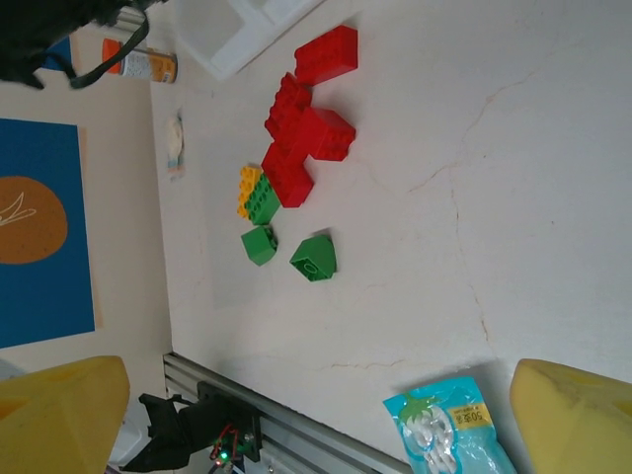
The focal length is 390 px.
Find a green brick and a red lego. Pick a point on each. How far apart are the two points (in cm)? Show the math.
Green brick: pixel (312, 259), depth ≈ 35.1 cm
Red lego: pixel (328, 56), depth ≈ 32.8 cm
Offset across the image ≈ 17.4 cm
Depth offset = 35.1 - 32.8 = 2.3 cm
Total distance = sqrt(offset across the image^2 + depth offset^2) = sqrt(17.4^2 + 2.3^2) = 17.6 cm
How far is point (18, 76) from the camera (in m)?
0.243
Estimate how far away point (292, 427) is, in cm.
44.7
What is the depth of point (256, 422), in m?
0.506
